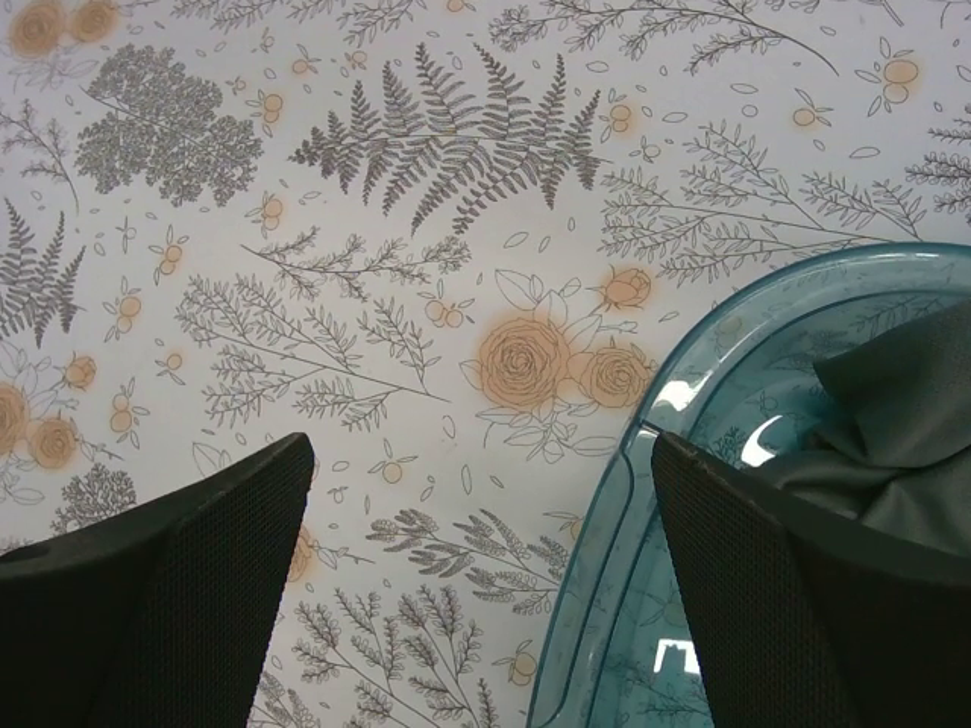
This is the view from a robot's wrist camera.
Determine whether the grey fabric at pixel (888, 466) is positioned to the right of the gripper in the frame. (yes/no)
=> yes
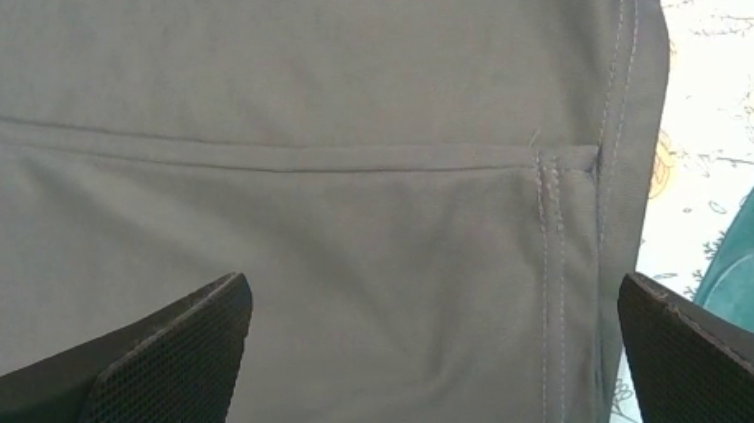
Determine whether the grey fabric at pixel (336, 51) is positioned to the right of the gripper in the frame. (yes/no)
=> no
